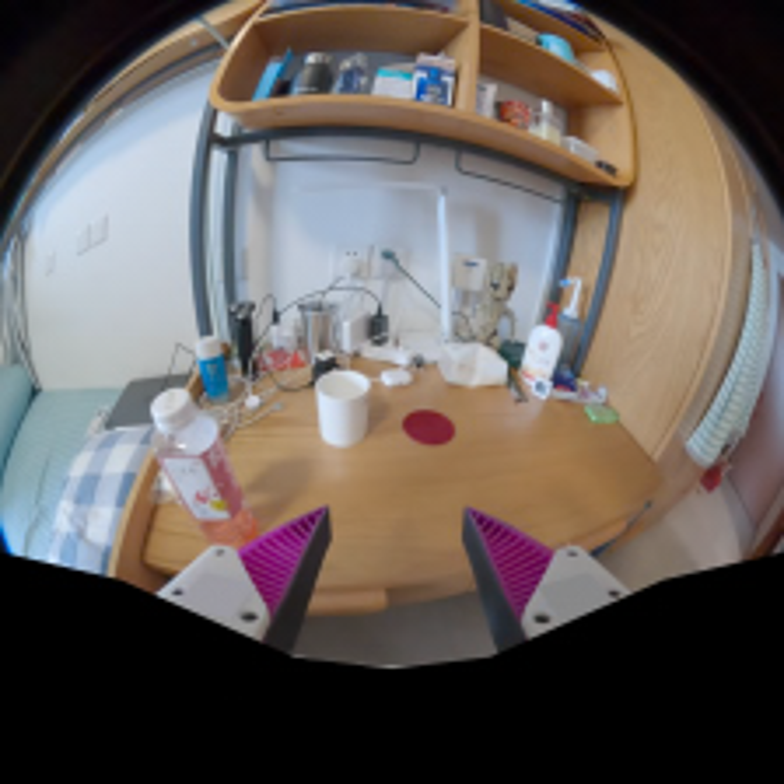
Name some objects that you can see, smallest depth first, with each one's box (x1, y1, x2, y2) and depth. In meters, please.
- clear plastic drink bottle: [150, 388, 259, 550]; 0.201 m
- white mug: [315, 371, 371, 448]; 0.396 m
- blue bottle: [196, 336, 228, 402]; 0.433 m
- red round coaster: [402, 410, 455, 444]; 0.496 m
- green object: [584, 402, 620, 424]; 0.545 m
- beige figurine: [455, 262, 518, 346]; 0.578 m
- metal cup: [298, 301, 340, 360]; 0.579 m
- white computer mouse: [382, 368, 413, 385]; 0.596 m
- white pump bottle: [522, 304, 564, 385]; 0.602 m
- white tissue pack: [438, 343, 508, 388]; 0.610 m
- white power adapter: [340, 315, 371, 354]; 0.621 m
- green object: [497, 340, 525, 371]; 0.713 m

